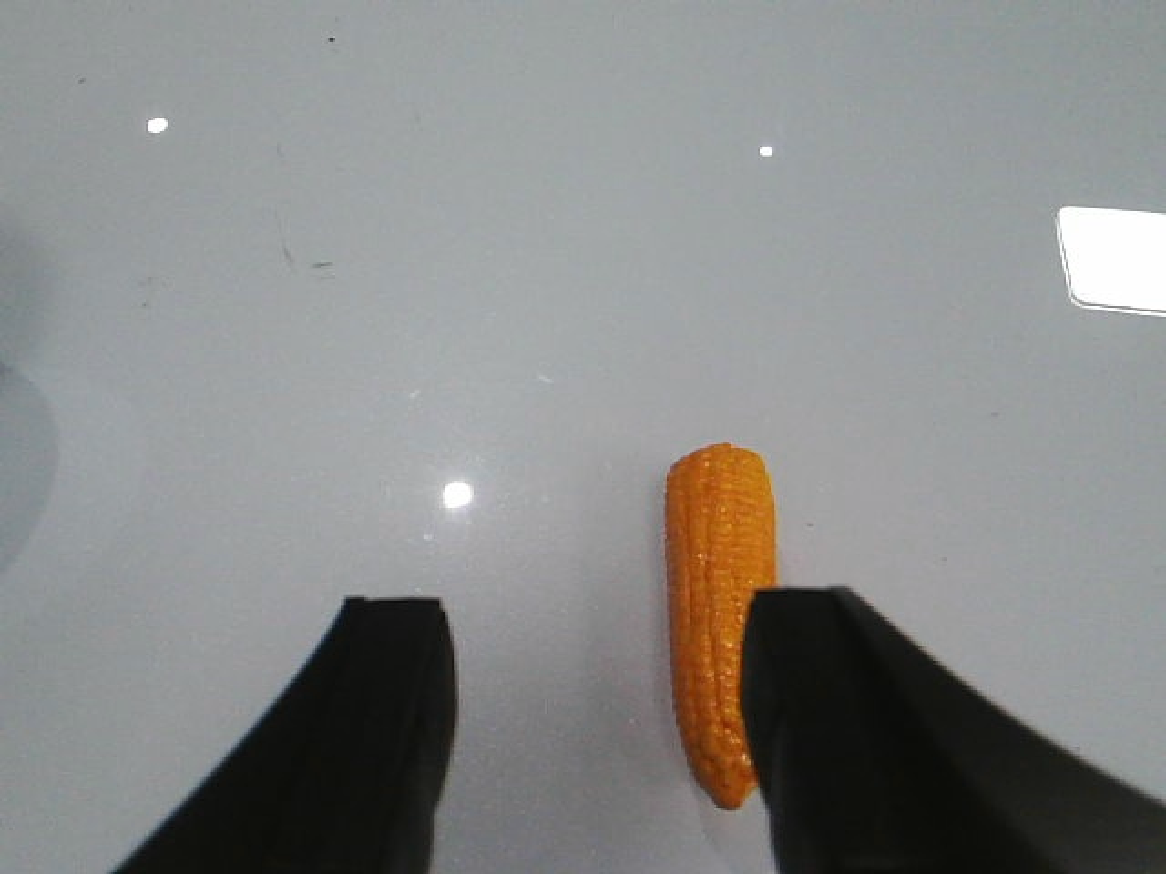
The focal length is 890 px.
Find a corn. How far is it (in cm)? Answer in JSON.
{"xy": [718, 508], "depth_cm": 34.6}
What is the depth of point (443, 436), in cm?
42.1
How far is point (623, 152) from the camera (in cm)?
54.3
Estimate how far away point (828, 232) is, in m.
0.50
